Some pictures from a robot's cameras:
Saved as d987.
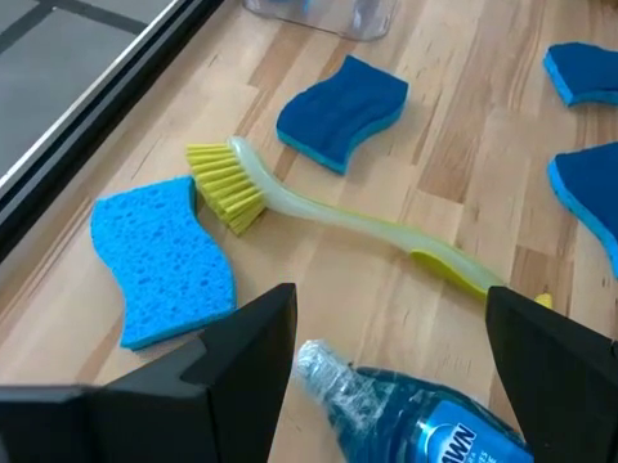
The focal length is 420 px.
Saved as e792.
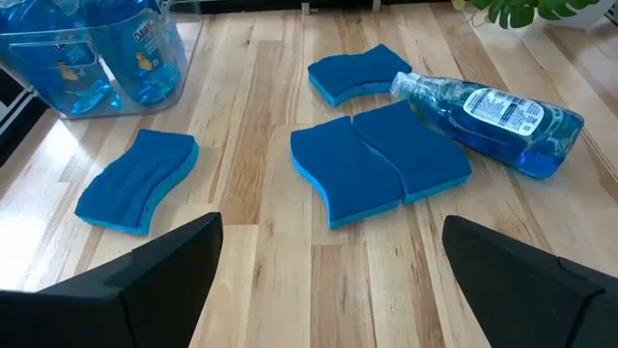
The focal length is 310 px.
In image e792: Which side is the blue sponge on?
left
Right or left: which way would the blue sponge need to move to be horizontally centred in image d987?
right
